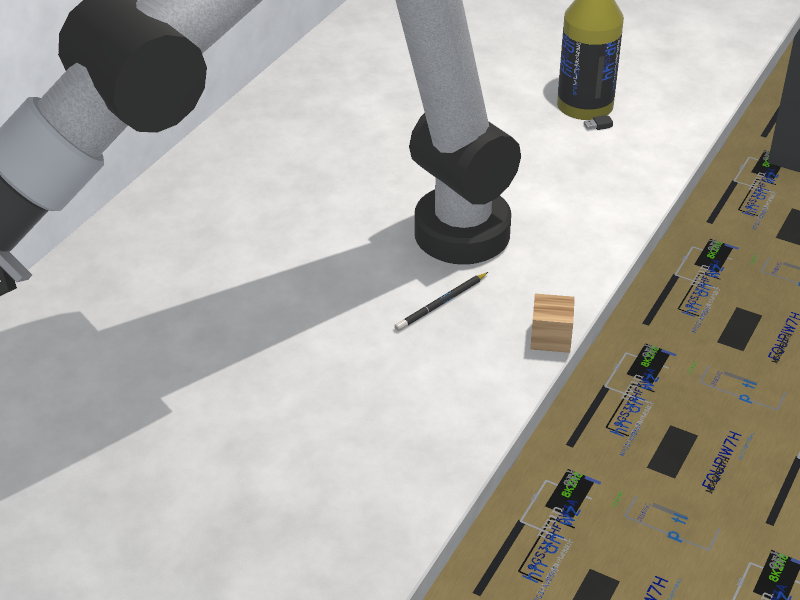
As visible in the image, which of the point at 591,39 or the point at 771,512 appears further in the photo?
the point at 771,512

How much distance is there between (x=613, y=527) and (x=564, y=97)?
2.869 ft

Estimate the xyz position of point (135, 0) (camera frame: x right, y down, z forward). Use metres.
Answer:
(-0.196, -0.222, 1.008)

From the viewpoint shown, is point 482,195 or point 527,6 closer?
point 482,195

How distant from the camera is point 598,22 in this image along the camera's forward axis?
1.520m

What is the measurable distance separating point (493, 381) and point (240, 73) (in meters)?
0.866

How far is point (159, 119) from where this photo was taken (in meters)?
0.994

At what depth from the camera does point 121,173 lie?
1.791 meters

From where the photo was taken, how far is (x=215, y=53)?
1.897 metres

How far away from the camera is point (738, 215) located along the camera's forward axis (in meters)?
2.822

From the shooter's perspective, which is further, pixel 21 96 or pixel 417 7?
pixel 21 96

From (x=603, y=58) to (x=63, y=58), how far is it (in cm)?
73.0

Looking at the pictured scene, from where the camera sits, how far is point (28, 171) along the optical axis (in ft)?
3.225

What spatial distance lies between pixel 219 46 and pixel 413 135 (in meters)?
0.628

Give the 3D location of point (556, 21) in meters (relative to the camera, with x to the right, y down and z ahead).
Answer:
(0.204, -0.363, 1.772)

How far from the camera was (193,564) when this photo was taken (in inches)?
44.02

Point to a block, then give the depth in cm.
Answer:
[552,323], 128.2 cm

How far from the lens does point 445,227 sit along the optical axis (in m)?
1.394
